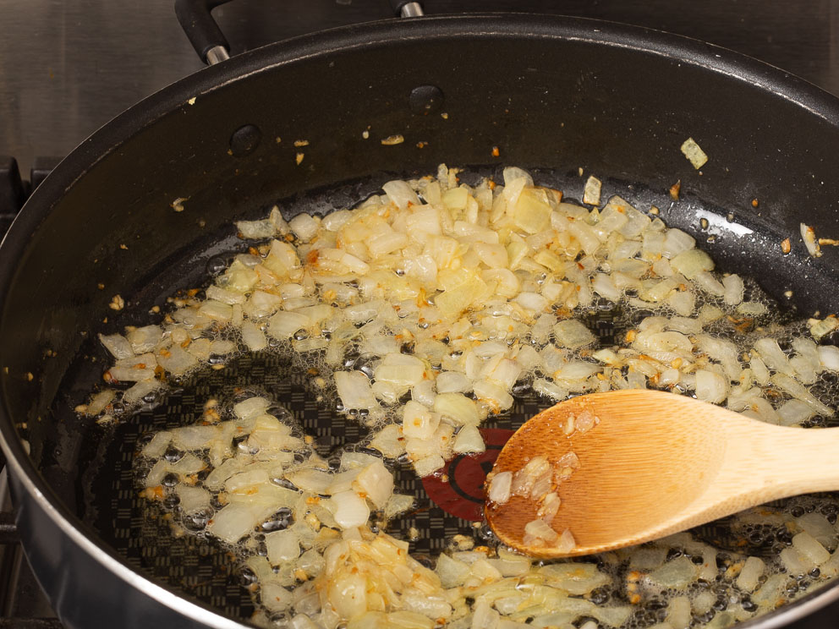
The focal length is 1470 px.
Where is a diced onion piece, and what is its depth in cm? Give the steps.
Pixel: (238, 520)
Opposite edges: (208, 533), (275, 506)
Size in pixels = √((275 - 208)² + (533 - 506)²) = 72 px
Actual size ≈ 1.7 cm
Distance from the camera = focal length × actual size / size in pixels = 1470 × 1.7 / 72 = 34.7 cm
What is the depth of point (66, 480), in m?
0.360
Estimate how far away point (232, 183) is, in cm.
40.5
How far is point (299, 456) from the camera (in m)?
0.363
